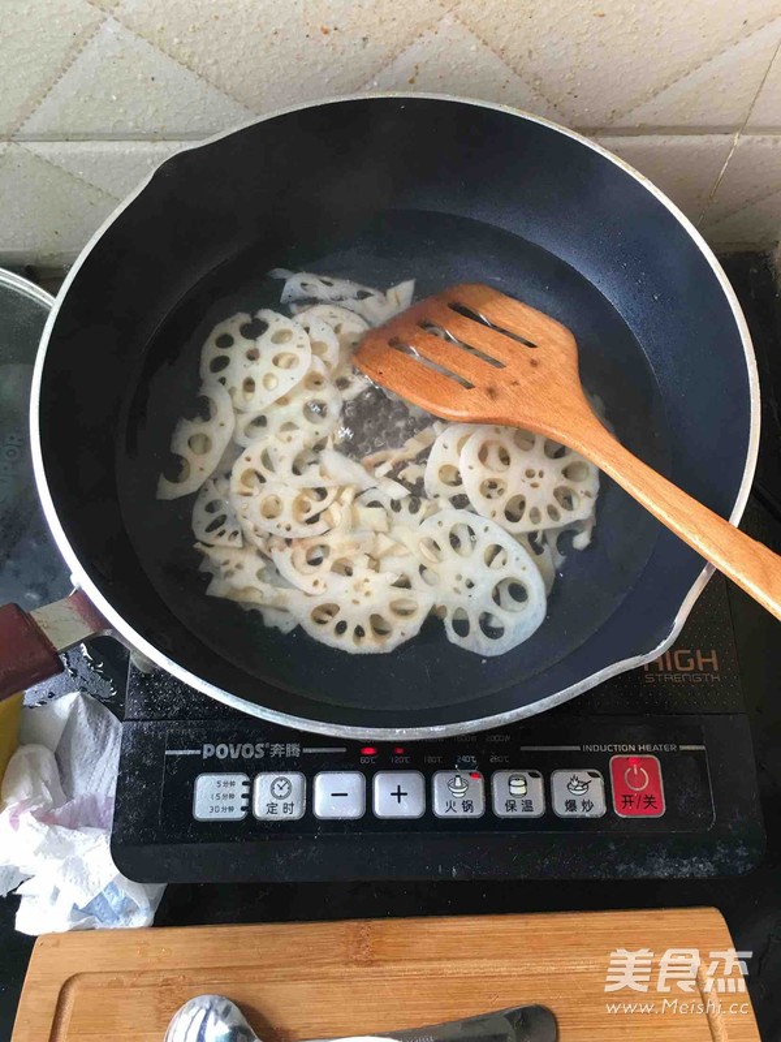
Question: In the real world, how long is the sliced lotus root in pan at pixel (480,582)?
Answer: About 2.7in

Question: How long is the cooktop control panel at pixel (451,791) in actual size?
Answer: About 10.3in

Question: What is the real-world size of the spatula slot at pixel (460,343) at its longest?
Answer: About 1.8in

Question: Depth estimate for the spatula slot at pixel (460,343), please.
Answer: About 20.9in

